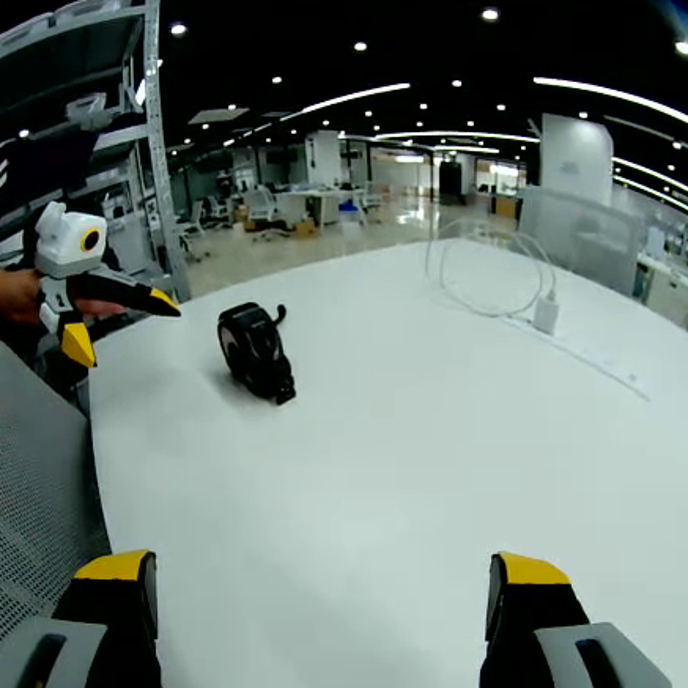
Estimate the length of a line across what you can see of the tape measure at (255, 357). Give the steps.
Actual size ≈ 10.0 cm
Opposite edges: (249, 302), (260, 397)
Size in pixels = √((260 − 249)² + (397 − 302)²) = 96 px
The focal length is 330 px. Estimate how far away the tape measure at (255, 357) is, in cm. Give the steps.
Distance = focal length × actual size / size in pixels = 330 × 10.0 / 96 = 34.4 cm
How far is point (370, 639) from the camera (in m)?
0.153
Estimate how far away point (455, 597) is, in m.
0.168
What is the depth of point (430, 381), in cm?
34.7
